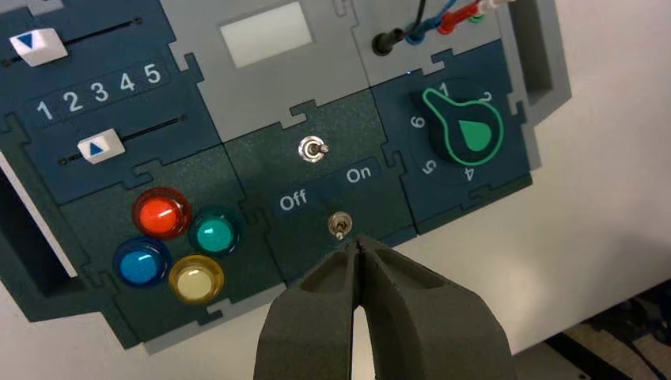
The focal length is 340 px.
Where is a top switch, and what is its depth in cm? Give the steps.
Position in the image: (313, 148)
Opposite edges: (302, 139), (322, 159)
Apparent size = sqrt((322 - 302)^2 + (159 - 139)^2) = 28 px
Physical size ≈ 1.8 cm
Distance = focal length * physical size / apparent size = 340 * 1.8 / 28 = 21.9 cm
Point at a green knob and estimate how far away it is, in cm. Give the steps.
Position in the image: (466, 130)
Opposite edges: (430, 122), (502, 139)
Apparent size = sqrt((502 - 430)^2 + (139 - 122)^2) = 74 px
Physical size ≈ 5.0 cm
Distance = focal length * physical size / apparent size = 340 * 5.0 / 74 = 23.0 cm
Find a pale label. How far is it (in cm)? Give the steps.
Position in the image: (266, 33)
Opposite edges: (228, 48), (305, 20)
Apparent size = sqrt((305 - 228)^2 + (48 - 20)^2) = 82 px
Physical size ≈ 4.9 cm
Distance = focal length * physical size / apparent size = 340 * 4.9 / 82 = 20.3 cm
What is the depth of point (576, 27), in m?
0.336
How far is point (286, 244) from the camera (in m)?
0.228
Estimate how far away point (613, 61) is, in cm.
35.0
